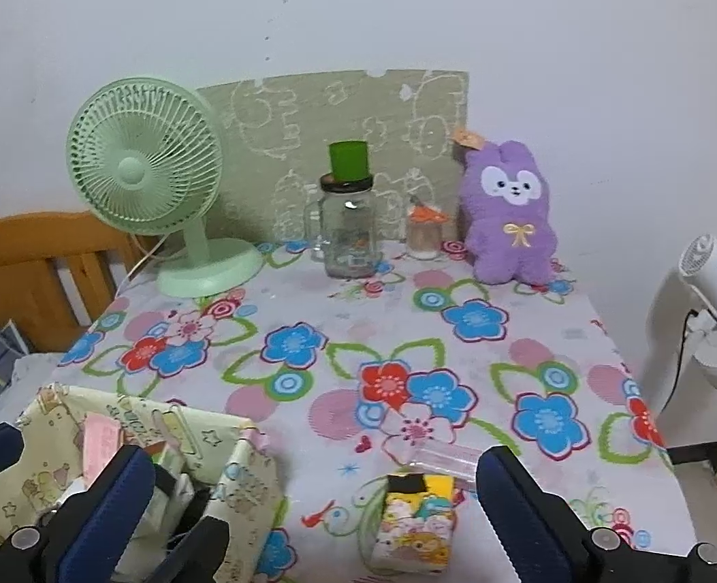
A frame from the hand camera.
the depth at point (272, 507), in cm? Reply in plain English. The estimated depth of point (272, 507) from the camera is 26.6 cm.
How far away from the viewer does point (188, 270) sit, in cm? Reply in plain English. Along the camera's viewing axis, point (188, 270) is 60.8 cm out.
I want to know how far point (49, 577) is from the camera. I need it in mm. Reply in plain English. Looking through the camera, point (49, 577) is about 50 mm away.
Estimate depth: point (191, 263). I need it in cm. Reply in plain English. From the lens, point (191, 263) is about 61.6 cm away.
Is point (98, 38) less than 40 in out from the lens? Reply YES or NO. YES.
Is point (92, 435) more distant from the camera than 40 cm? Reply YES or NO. NO.
